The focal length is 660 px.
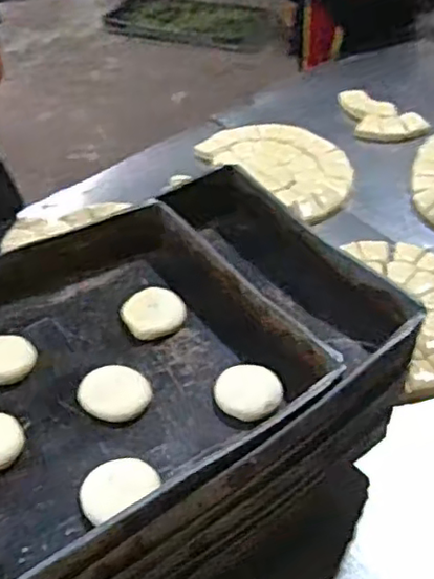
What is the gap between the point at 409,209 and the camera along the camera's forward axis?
1.190 metres

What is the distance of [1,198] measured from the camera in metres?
1.338

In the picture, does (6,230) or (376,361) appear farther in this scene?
(6,230)

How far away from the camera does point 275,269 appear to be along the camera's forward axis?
33.85 inches

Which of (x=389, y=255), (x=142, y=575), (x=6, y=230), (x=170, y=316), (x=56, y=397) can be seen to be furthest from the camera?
(x=6, y=230)

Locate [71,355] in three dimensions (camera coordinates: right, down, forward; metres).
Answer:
(-0.155, 0.074, 0.729)

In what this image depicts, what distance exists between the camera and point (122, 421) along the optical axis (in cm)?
66.4

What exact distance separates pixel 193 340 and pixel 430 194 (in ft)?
1.996

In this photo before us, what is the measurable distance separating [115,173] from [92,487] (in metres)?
0.901

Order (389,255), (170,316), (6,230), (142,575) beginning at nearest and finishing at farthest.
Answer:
(142,575) → (170,316) → (389,255) → (6,230)

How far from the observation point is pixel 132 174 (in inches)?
53.49

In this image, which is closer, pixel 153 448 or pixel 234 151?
pixel 153 448

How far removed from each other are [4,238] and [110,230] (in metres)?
0.454

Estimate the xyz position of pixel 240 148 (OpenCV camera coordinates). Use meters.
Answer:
(0.050, -0.253, 1.330)

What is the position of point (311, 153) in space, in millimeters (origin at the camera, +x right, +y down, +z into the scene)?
(180, -240, 1288)

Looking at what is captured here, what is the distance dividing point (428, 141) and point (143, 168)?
0.544 meters

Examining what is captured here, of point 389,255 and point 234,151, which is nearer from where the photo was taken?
point 389,255

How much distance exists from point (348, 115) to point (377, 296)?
74.7 centimetres

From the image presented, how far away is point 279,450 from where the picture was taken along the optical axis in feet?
2.008

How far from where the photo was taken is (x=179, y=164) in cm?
134.2

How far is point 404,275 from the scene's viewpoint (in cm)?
105.7

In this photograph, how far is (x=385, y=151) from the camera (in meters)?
1.330

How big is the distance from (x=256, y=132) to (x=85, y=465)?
908mm
